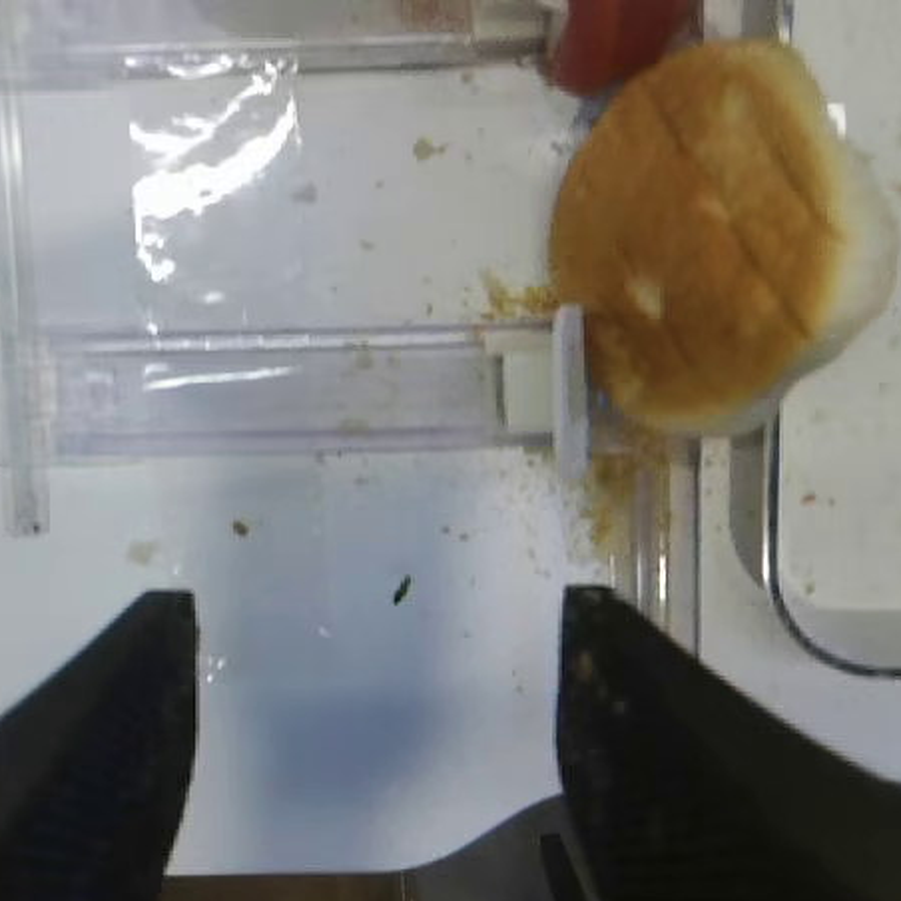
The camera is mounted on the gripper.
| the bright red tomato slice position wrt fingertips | Right by 5 centimetres, up by 7 centimetres, forward by 12 centimetres. |
